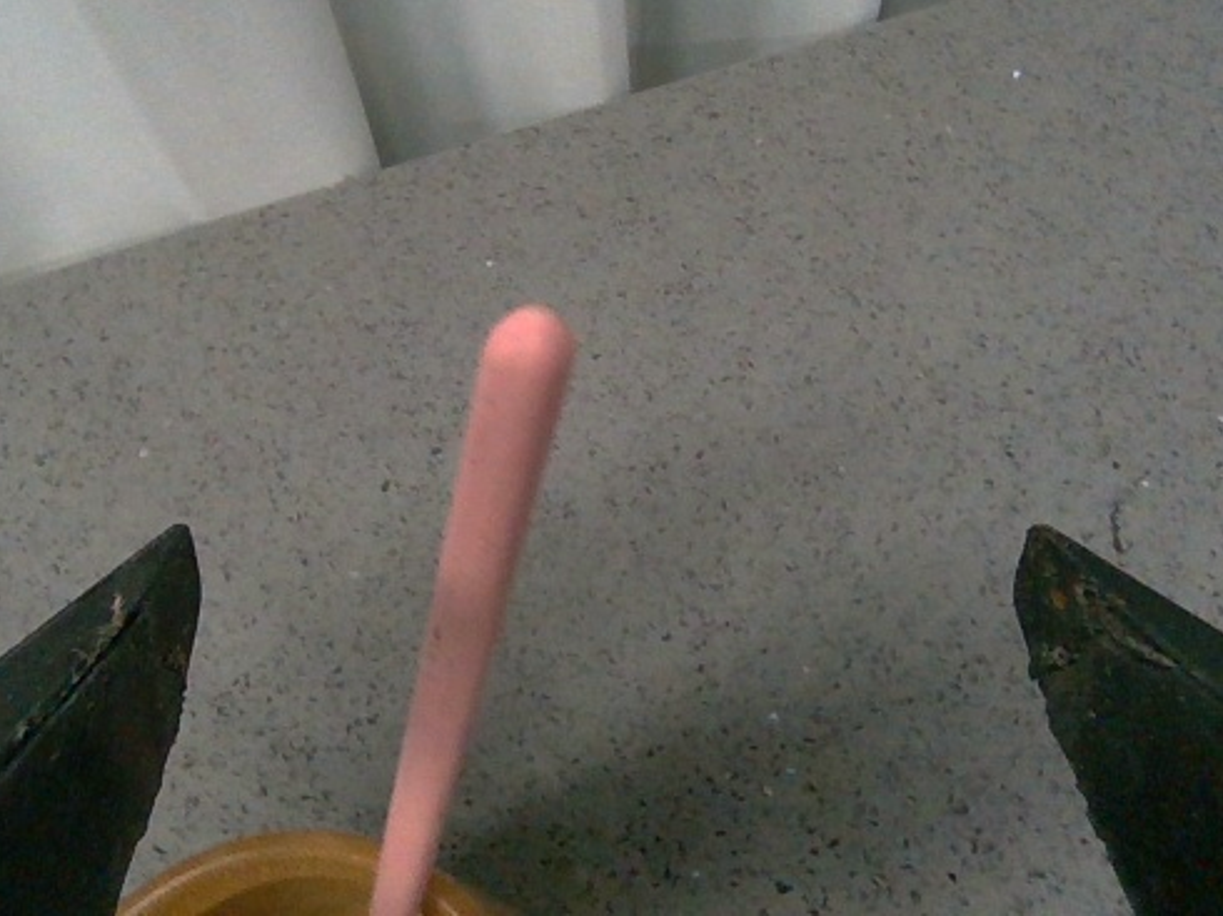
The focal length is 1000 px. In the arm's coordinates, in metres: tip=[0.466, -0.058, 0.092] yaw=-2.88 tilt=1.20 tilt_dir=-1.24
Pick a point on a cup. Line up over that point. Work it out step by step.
Cup: at (275, 872)
Spot straight below the gripper: (585, 551)
Gap right in the picture ≈ -0.052 m
Gap up in the picture ≈ -0.018 m
Picture right, in the arm's axes = (cos(yaw), sin(yaw)) = (cos(-2.88), sin(-2.88)) = (-0.966, -0.259)
Picture up, in the arm's axes = (-sin(yaw), cos(yaw)) = (0.259, -0.966)
Move = gap right * picture right + gap up * picture up = -0.052 * (-0.966, -0.259) + (-0.018) * (0.259, -0.966) = (0.046, 0.031) m
Goal = tip + move = (0.466, -0.058) + (0.046, 0.031) = (0.512, -0.027) m
Distance to move = sqrt(0.046^2 + 0.031^2) = 0.055 m
Lined up before moving (within 0.02 m)? 0.055 >= 0.02, so no
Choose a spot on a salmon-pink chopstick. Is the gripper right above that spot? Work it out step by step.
Salmon-pink chopstick: at (525, 360)
Spot straight below the gripper: (585, 551)
Gap right in the picture ≈ -0.002 m
Gap up in the picture ≈ 0.007 m
Picture right, in the arm's axes = (cos(yaw), sin(yaw)) = (cos(-2.88), sin(-2.88)) = (-0.966, -0.259)
Picture up, in the arm's axes = (-sin(yaw), cos(yaw)) = (0.259, -0.966)
Move = gap right * picture right + gap up * picture up = -0.002 * (-0.966, -0.259) + 0.007 * (0.259, -0.966) = (0.004, -0.006) m
Goal = tip + move = (0.466, -0.058) + (0.004, -0.006) = (0.470, -0.064) m
Distance to move = sqrt(0.004^2 + (-0.006)^2) = 0.007 m
Lined up (within 0.02 m)? 0.007 < 0.02, so yes
